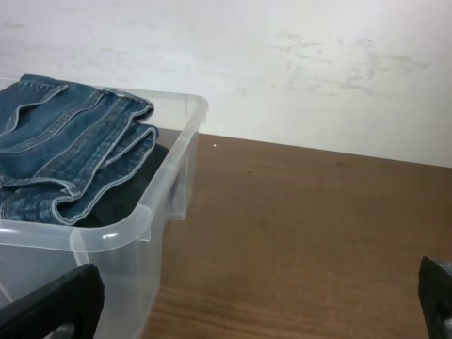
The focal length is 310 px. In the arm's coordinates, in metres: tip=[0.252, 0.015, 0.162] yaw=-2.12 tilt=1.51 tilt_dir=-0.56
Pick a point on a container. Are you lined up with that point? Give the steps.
Container: at (10, 255)
Going straight down, the gripper lands: below the picture
Error right in the picture ~ -0.136 m
Error up in the picture ~ 0.068 m
Picture right, in the arm's axes = (cos(yaw), sin(yaw)) = (cos(-2.12), sin(-2.12)) = (-0.522, -0.853)
Picture up, in the arm's axes = (-sin(yaw), cos(yaw)) = (0.853, -0.522)
Move = error right * picture right + error up * picture up = -0.136 * (-0.522, -0.853) + 0.068 * (0.853, -0.522) = (0.129, 0.081) m
New position = tip + move = (0.252, 0.015) + (0.129, 0.081) = (0.381, 0.096) m
Distance to move = sqrt(0.129**2 + 0.081**2) = 0.152 m
Lined up (within 0.02 m)? 0.152 >= 0.02, so no
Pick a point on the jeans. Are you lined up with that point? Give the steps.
Jeans: at (53, 141)
Going straight down, the gripper lands: below the picture
Error right in the picture ~ -0.175 m
Error up in the picture ~ 0.188 m
Picture right, in the arm's axes = (cos(yaw), sin(yaw)) = (cos(-2.12), sin(-2.12)) = (-0.522, -0.853)
Picture up, in the arm's axes = (-sin(yaw), cos(yaw)) = (0.853, -0.522)
Move = error right * picture right + error up * picture up = -0.175 * (-0.522, -0.853) + 0.188 * (0.853, -0.522) = (0.252, 0.051) m
New position = tip + move = (0.252, 0.015) + (0.252, 0.051) = (0.504, 0.066) m
Distance to move = sqrt(0.252**2 + 0.051**2) = 0.257 m
Lined up (within 0.02 m)? 0.257 >= 0.02, so no
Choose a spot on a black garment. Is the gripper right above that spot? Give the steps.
Black garment: at (117, 202)
Going straight down, the gripper lands: below the picture
Error right in the picture ~ -0.103 m
Error up in the picture ~ 0.145 m
Picture right, in the arm's axes = (cos(yaw), sin(yaw)) = (cos(-2.12), sin(-2.12)) = (-0.522, -0.853)
Picture up, in the arm's axes = (-sin(yaw), cos(yaw)) = (0.853, -0.522)
Move = error right * picture right + error up * picture up = -0.103 * (-0.522, -0.853) + 0.145 * (0.853, -0.522) = (0.177, 0.012) m
New position = tip + move = (0.252, 0.015) + (0.177, 0.012) = (0.429, 0.027) m
Distance to move = sqrt(0.177**2 + 0.012**2) = 0.177 m
Lined up (within 0.02 m)? 0.177 >= 0.02, so no
